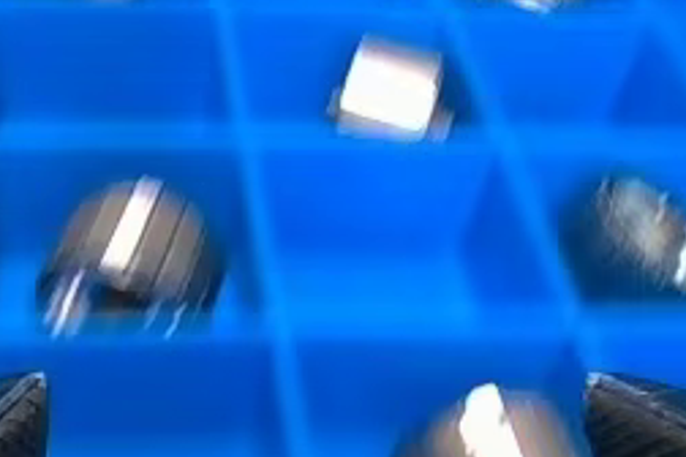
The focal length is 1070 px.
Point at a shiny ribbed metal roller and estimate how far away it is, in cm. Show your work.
Position in the image: (134, 259)
Endpoints: (50, 258), (219, 249)
Span in the image = sqrt((219 - 50)^2 + (258 - 249)^2) = 169 px
Physical span: about 3.2 cm
Depth = focal length * physical span / span in the image = 1070 * 3.2 / 169 = 20.3 cm
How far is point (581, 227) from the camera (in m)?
0.21
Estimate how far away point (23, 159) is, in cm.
20.3
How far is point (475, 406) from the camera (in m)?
0.17
